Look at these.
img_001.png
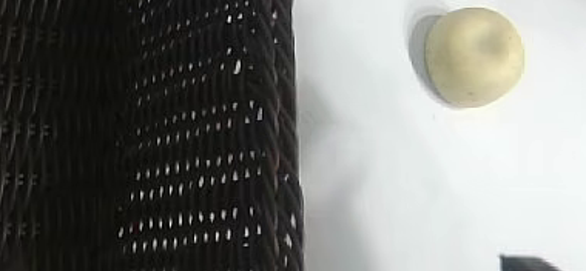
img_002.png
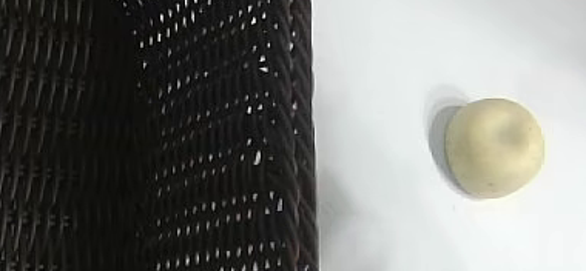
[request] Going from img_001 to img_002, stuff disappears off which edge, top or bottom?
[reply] bottom
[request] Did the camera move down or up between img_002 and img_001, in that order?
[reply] down
